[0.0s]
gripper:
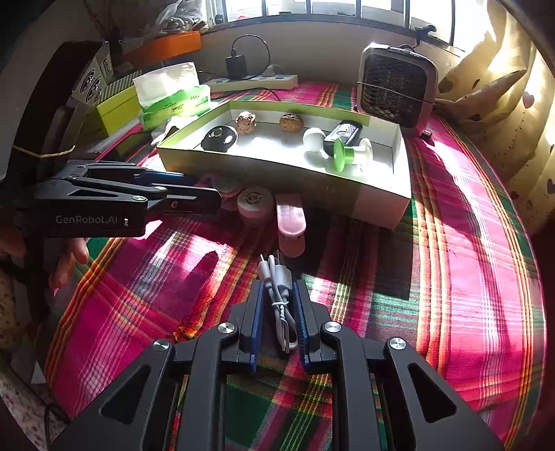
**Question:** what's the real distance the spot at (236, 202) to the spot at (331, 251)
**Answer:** 84mm

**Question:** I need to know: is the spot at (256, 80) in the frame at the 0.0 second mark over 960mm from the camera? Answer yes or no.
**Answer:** no

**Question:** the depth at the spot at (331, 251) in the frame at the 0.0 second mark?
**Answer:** 145mm

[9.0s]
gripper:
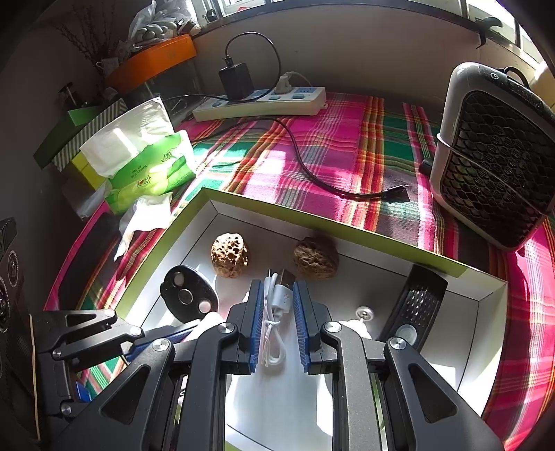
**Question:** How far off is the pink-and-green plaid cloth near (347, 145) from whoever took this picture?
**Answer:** 222mm

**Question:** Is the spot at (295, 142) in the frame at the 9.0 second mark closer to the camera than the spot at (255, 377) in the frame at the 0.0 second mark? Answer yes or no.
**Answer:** no

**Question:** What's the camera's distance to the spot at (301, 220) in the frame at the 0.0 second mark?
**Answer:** 133mm

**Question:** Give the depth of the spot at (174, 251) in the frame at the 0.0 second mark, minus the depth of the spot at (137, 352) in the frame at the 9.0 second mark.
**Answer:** 63mm

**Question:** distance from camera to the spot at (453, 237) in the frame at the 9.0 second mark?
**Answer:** 129mm

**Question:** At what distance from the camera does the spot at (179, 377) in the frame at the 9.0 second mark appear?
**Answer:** 62mm

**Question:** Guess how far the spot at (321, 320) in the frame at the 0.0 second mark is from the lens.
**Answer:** 84mm

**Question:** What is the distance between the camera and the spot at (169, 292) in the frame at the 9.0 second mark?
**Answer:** 134mm

